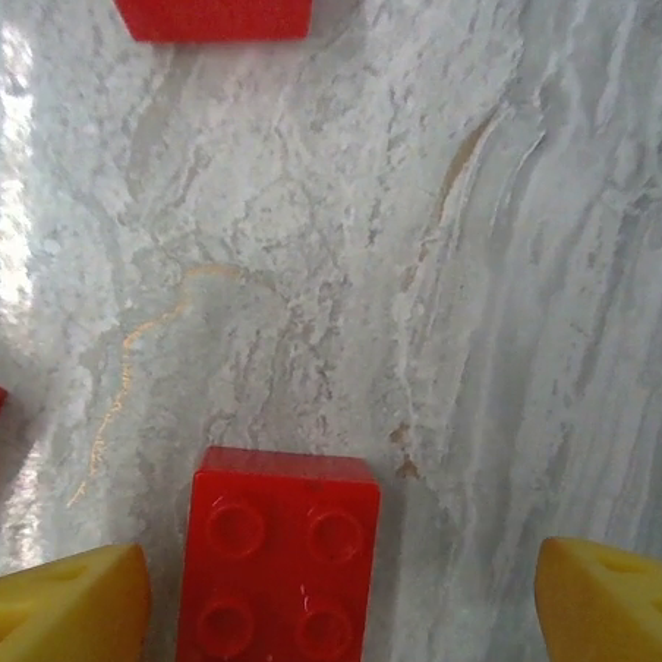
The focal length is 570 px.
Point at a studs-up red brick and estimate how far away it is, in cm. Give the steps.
Pixel: (279, 573)
Edge pixels: (184, 573), (369, 589)
Apparent span = sqrt((369 - 184)**2 + (589 - 573)**2) = 186 px
Actual span ~ 3.1 cm
Distance = focal length * actual span / apparent span = 570 * 3.1 / 186 = 9.5 cm
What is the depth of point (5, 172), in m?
0.105
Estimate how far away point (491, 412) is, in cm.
11.8
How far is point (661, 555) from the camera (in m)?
0.125
